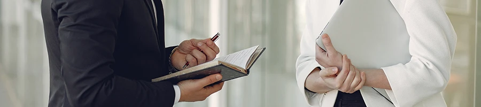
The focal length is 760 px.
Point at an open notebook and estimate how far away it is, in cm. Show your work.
Position in the image: (220, 67)
Endpoints: (152, 81), (265, 48)
Span in pixels = sqrt((265 - 152)**2 + (81 - 48)**2) = 118 px
Actual span ~ 25.0 cm
Depth = focal length * actual span / span in pixels = 760 * 25.0 / 118 = 161.0 cm
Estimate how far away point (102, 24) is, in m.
1.50
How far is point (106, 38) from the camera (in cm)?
150.2
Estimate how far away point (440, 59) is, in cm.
179.5
